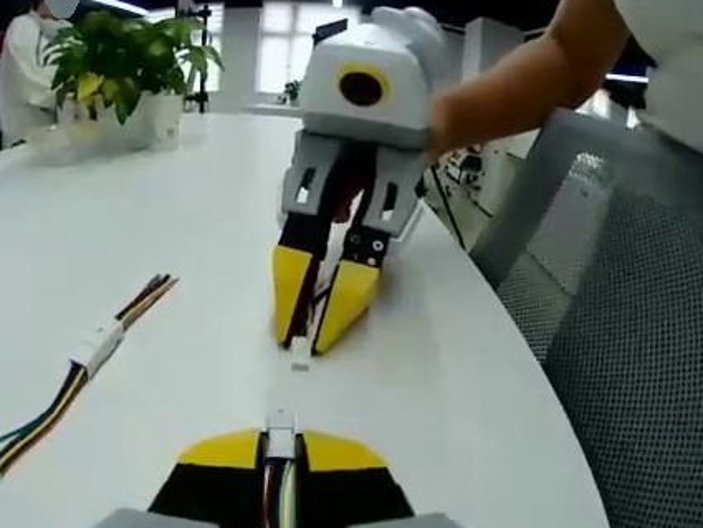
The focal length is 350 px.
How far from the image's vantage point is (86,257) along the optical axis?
0.675 feet

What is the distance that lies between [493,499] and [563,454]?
0.05 m

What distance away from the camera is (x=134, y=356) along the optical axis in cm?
14.0

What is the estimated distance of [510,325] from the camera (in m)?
0.23

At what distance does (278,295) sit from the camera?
0.553ft

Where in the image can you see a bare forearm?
(515, 75)

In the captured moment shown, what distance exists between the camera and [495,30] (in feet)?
12.37

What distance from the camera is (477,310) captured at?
23.7 centimetres

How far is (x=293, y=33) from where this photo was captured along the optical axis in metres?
4.30

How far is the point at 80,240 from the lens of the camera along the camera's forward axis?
8.89 inches

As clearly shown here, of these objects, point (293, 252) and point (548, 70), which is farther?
point (548, 70)

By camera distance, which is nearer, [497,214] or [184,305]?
[184,305]

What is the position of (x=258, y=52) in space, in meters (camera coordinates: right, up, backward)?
(-1.230, 3.132, -4.340)

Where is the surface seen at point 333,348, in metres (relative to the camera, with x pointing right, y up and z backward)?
(-0.009, -0.043, -0.177)

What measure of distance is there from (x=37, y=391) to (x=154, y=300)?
0.299 ft

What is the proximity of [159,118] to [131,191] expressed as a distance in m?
0.33

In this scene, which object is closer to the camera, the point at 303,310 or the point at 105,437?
the point at 105,437

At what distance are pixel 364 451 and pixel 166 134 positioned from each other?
2.346 feet
